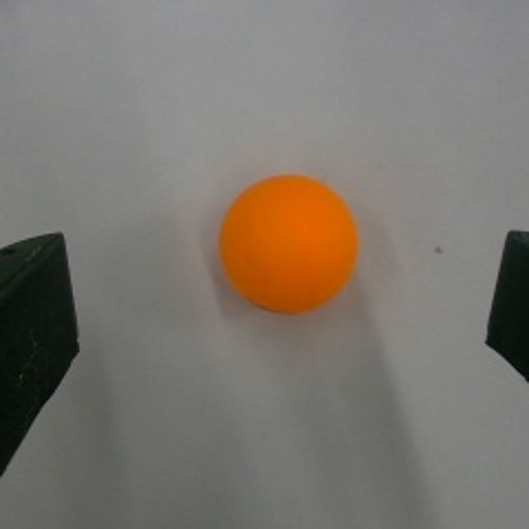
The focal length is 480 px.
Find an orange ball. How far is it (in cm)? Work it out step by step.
Location: (289, 241)
Opposite edges: (219, 244), (358, 244)
Span in pixels = 358 - 219 = 139 px
Physical span ≈ 3.8 cm
Depth = focal length · physical span / span in pixels = 480 · 3.8 / 139 = 13.1 cm
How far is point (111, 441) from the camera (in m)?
0.151
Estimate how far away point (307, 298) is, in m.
0.130
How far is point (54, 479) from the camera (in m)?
0.150
